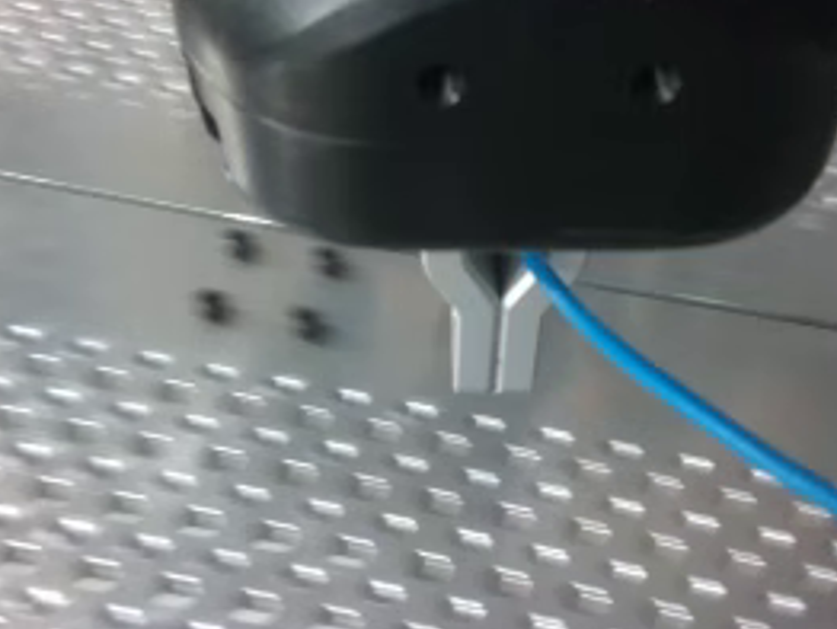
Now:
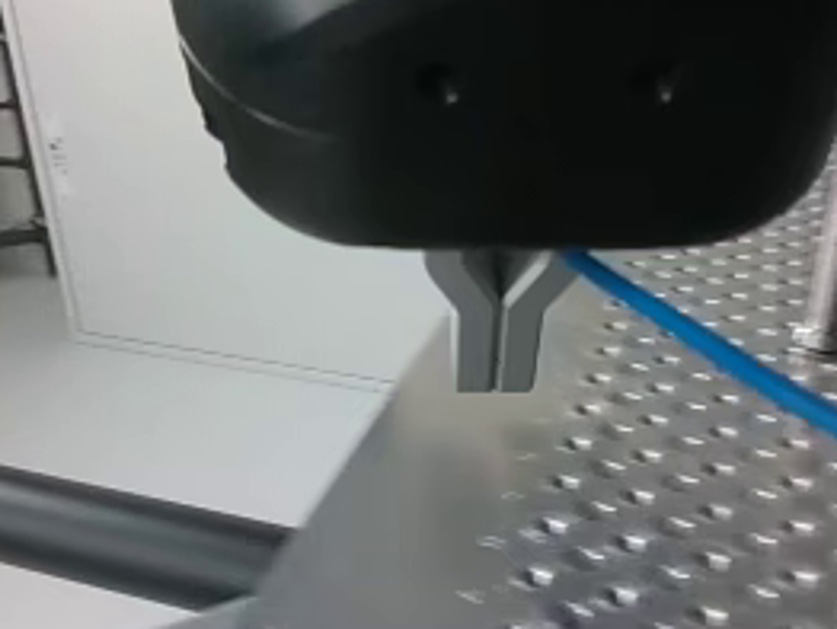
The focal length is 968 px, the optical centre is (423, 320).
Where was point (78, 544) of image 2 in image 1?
out of view
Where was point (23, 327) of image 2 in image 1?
out of view
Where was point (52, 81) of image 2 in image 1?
out of view
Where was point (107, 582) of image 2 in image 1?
out of view
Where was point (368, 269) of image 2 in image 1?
out of view
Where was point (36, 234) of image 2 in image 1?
out of view
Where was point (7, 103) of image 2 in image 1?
out of view
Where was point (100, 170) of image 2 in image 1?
out of view
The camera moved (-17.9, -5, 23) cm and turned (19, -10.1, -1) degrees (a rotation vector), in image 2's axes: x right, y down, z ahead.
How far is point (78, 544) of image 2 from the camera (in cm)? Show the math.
Same point in image 1: out of view, so can't triangulate
Depth by eye ≈ 29.7 cm
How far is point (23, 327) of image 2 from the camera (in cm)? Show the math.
Same point in image 1: out of view, so can't triangulate
Depth by eye ≈ 180.4 cm
